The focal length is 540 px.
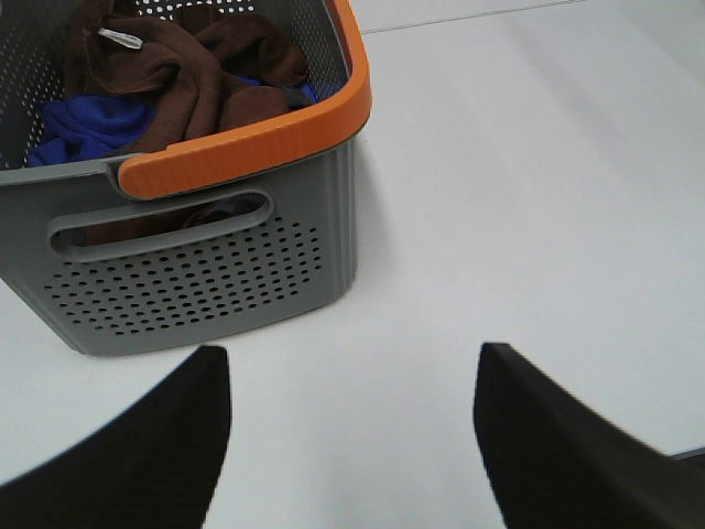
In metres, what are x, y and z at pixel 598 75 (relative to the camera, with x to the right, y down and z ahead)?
(0.286, -0.190, 0.633)

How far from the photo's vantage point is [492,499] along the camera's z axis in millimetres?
339

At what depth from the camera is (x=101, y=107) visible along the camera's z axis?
0.461 metres

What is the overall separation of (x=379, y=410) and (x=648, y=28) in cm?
61.6

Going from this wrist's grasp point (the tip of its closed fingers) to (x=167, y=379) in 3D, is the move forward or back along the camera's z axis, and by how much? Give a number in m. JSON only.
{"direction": "back", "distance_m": 0.021}

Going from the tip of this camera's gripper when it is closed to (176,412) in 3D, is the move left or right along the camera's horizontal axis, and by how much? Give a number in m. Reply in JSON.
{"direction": "left", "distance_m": 0.028}

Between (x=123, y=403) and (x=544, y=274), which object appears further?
(x=544, y=274)

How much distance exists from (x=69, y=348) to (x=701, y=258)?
0.512m

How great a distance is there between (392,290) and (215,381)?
345 millimetres

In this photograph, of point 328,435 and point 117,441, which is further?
point 328,435

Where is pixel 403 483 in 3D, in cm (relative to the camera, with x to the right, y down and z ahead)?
(3.4, 15.4, 34.8)

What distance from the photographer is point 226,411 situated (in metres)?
0.117

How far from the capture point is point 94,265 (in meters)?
0.317

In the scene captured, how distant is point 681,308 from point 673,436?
0.357 feet

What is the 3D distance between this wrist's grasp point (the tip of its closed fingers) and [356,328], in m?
0.305

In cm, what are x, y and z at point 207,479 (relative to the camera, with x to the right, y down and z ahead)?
(-2.7, 4.5, 10.4)

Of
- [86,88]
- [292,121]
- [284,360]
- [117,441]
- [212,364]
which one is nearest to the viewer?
[117,441]

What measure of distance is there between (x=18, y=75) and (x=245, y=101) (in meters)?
0.203

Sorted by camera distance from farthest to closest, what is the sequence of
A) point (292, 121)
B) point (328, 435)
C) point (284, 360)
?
point (284, 360) → point (328, 435) → point (292, 121)

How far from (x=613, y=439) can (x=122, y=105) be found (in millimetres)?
466

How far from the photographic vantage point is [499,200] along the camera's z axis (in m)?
0.508

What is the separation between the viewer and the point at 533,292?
0.438 m

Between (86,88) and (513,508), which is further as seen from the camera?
(86,88)

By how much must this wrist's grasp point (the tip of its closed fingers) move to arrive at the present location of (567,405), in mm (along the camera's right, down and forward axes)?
(36, -5, -30)

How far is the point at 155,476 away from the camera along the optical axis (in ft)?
0.256

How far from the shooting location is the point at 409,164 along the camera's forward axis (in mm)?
545

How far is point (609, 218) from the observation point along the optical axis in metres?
0.487
